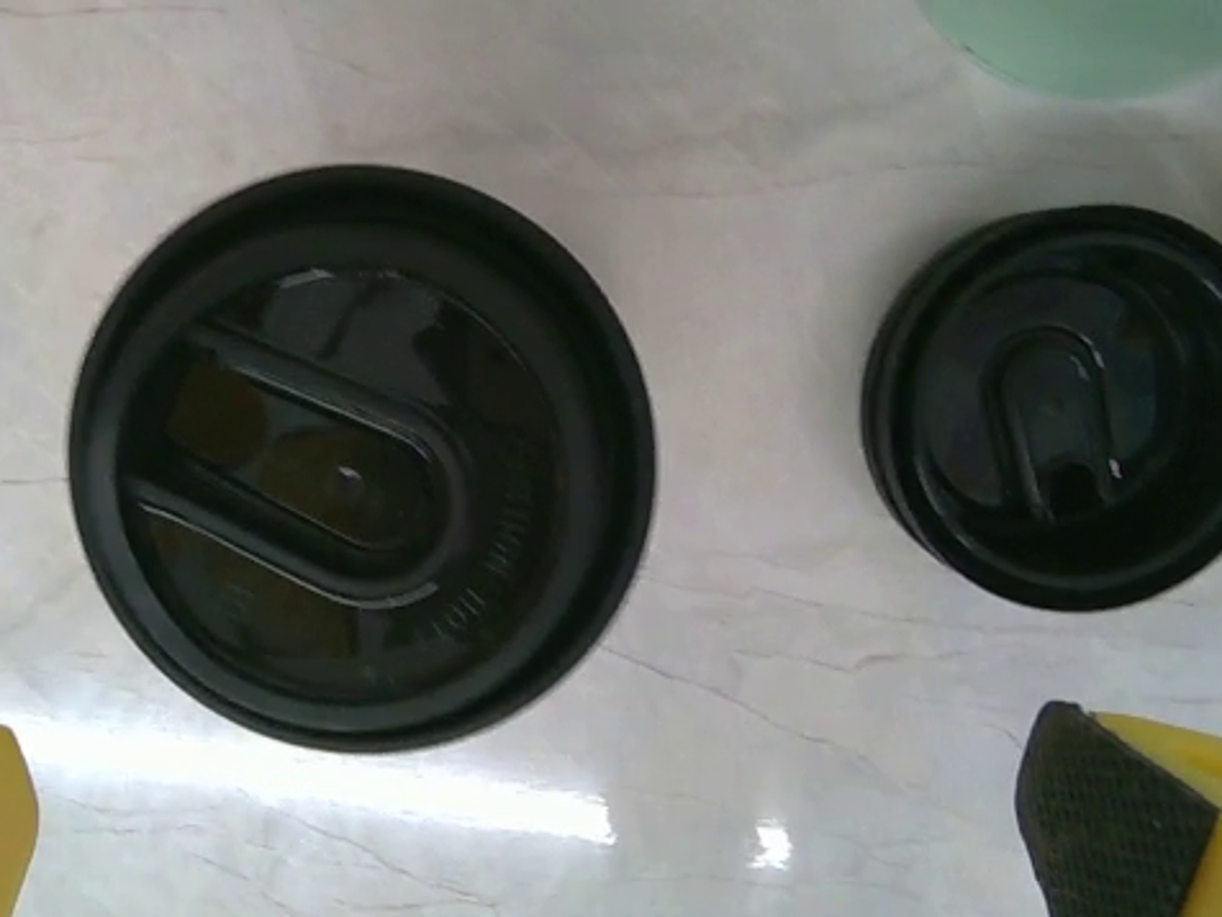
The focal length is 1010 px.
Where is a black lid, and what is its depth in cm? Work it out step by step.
Position in the image: (1076, 386)
Opposite edges: (1076, 209), (1076, 610)
Apparent size = 610 − 209 = 401 px
Physical size ≈ 8.9 cm
Distance from the camera = focal length × physical size / apparent size = 1010 × 8.9 / 401 = 22.4 cm
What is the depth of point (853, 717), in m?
0.266
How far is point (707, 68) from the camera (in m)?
0.247
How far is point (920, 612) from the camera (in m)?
0.262
